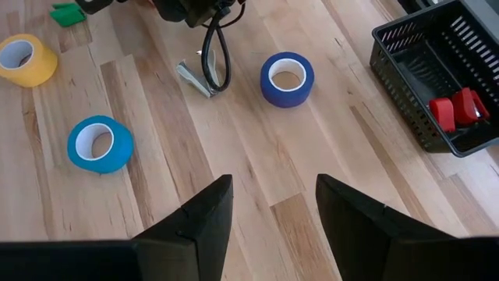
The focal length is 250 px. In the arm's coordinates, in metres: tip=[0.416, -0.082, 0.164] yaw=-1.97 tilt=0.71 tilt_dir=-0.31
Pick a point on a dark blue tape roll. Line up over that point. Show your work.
Dark blue tape roll: at (288, 78)
Going straight down, the gripper lands at: (276, 211)
Error right in the image ≈ 0.018 m
Error up in the image ≈ 0.160 m
Image right, in the arm's axes = (cos(yaw), sin(yaw)) = (cos(-1.97), sin(-1.97)) = (-0.389, -0.921)
Image up, in the arm's axes = (-sin(yaw), cos(yaw)) = (0.921, -0.389)
Move = error right × image right + error up × image up = 0.018 × (-0.389, -0.921) + 0.160 × (0.921, -0.389) = (0.140, -0.079) m
New position = tip + move = (0.416, -0.082) + (0.140, -0.079) = (0.556, -0.161) m
Distance to move = √(0.140² + (-0.079)²) = 0.161 m
Already lined up (within 0.02 m)? 0.161 ≥ 0.02, so no
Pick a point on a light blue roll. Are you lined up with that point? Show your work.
Light blue roll: at (100, 144)
Going straight down, the gripper lands at: (276, 211)
Error right in the image ≈ -0.208 m
Error up in the image ≈ 0.075 m
Image right, in the arm's axes = (cos(yaw), sin(yaw)) = (cos(-1.97), sin(-1.97)) = (-0.389, -0.921)
Image up, in the arm's axes = (-sin(yaw), cos(yaw)) = (0.921, -0.389)
Move = error right × image right + error up × image up = -0.208 × (-0.389, -0.921) + 0.075 × (0.921, -0.389) = (0.150, 0.162) m
New position = tip + move = (0.416, -0.082) + (0.150, 0.162) = (0.566, 0.080) m
Distance to move = √(0.150² + 0.162²) = 0.221 m
Lined up (within 0.02 m)? 0.221 ≥ 0.02, so no
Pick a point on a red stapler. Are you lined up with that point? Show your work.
Red stapler: at (456, 110)
Going straight down, the gripper lands at: (276, 211)
Error right in the image ≈ 0.207 m
Error up in the image ≈ 0.110 m
Image right, in the arm's axes = (cos(yaw), sin(yaw)) = (cos(-1.97), sin(-1.97)) = (-0.389, -0.921)
Image up, in the arm's axes = (-sin(yaw), cos(yaw)) = (0.921, -0.389)
Move = error right × image right + error up × image up = 0.207 × (-0.389, -0.921) + 0.110 × (0.921, -0.389) = (0.021, -0.233) m
New position = tip + move = (0.416, -0.082) + (0.021, -0.233) = (0.437, -0.315) m
Distance to move = √(0.021² + (-0.233)²) = 0.234 m
Lined up (within 0.02 m)? 0.234 ≥ 0.02, so no
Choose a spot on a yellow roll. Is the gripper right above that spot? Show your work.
Yellow roll: at (27, 58)
Going straight down, the gripper lands at: (276, 211)
Error right in the image ≈ -0.324 m
Error up in the image ≈ 0.192 m
Image right, in the arm's axes = (cos(yaw), sin(yaw)) = (cos(-1.97), sin(-1.97)) = (-0.389, -0.921)
Image up, in the arm's axes = (-sin(yaw), cos(yaw)) = (0.921, -0.389)
Move = error right × image right + error up × image up = -0.324 × (-0.389, -0.921) + 0.192 × (0.921, -0.389) = (0.303, 0.224) m
New position = tip + move = (0.416, -0.082) + (0.303, 0.224) = (0.719, 0.142) m
Distance to move = √(0.303² + 0.224²) = 0.377 m
Lined up (within 0.02 m)? 0.377 ≥ 0.02, so no
